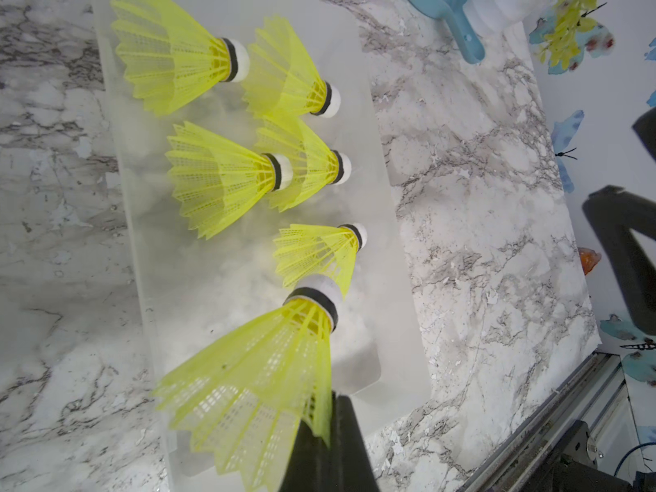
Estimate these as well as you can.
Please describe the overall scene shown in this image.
A dark gripper at the lower edge of the view is at a yellow shuttlecock above a translucent white plastic container that has five more shuttlecocks in it. The container rests on a white and grey marble-patterned surface. A light blue object is visible at the top, and butterfly decorations appear on a pale surface to the right.
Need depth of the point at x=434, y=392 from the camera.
0.284 meters
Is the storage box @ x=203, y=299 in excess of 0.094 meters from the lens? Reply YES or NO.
YES
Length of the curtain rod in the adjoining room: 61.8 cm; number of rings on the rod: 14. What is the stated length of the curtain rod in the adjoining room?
61.8 cm
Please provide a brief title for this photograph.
Gripper Handling Yellow Shuttlecocks
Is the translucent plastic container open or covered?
The container is open, with no lid over it.
